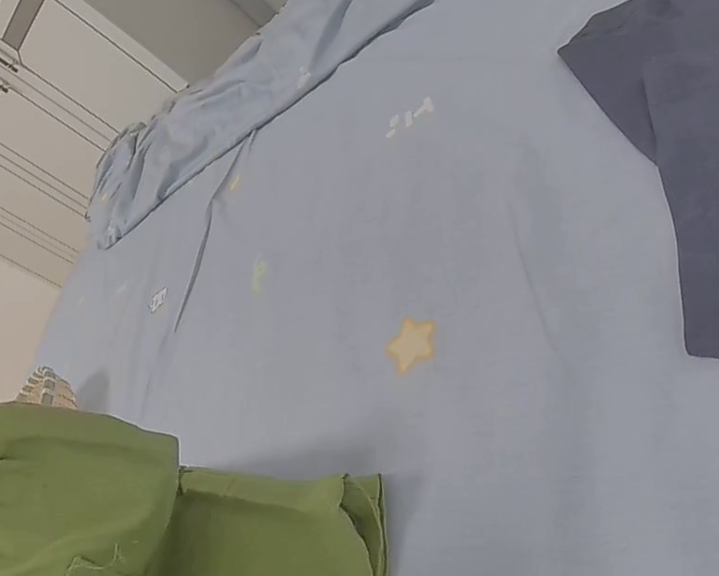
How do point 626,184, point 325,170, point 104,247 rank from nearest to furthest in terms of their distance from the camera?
1. point 626,184
2. point 325,170
3. point 104,247

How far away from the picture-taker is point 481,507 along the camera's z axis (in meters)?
0.203

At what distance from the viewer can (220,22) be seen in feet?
4.975

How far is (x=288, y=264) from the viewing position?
1.439 ft

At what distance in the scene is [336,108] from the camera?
0.561m

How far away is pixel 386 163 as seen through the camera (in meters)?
0.419

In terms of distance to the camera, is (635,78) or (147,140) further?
(147,140)

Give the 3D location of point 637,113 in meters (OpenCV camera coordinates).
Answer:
(0.163, -0.109, 0.262)

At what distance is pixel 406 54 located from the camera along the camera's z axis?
520 mm

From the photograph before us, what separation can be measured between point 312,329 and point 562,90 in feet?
0.824

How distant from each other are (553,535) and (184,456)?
0.324 metres

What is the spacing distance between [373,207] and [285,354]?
0.449ft

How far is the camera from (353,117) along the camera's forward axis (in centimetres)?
51.6

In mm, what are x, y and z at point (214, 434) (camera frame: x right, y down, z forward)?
(-121, 117, 378)

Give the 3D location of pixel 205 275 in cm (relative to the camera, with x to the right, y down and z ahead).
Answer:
(-18.0, -1.7, 55.8)

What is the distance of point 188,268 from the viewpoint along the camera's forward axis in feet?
2.000

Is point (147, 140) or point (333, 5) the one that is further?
point (147, 140)

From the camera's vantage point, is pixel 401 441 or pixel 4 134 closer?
pixel 401 441

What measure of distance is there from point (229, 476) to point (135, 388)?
0.319 m

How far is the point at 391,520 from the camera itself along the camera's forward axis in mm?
230

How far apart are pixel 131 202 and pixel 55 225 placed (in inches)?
47.94

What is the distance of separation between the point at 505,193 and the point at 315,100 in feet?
1.312

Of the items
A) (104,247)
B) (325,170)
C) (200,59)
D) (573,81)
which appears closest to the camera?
(573,81)
